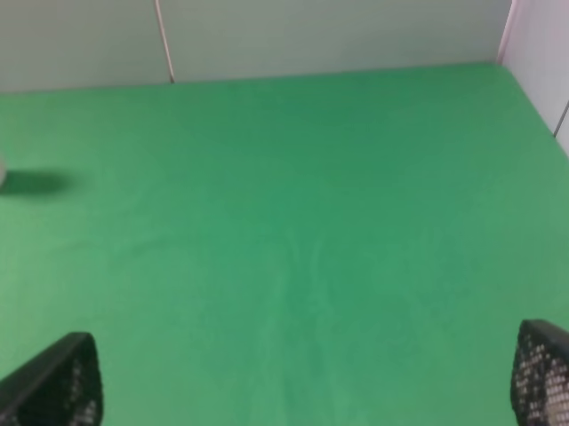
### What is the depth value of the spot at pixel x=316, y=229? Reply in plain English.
I'd estimate 0.495 metres.

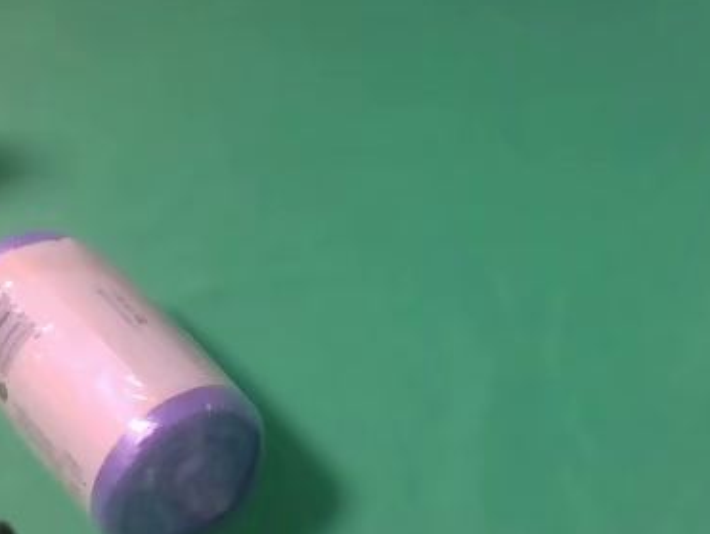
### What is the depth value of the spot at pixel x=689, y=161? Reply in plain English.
I'd estimate 0.515 metres.

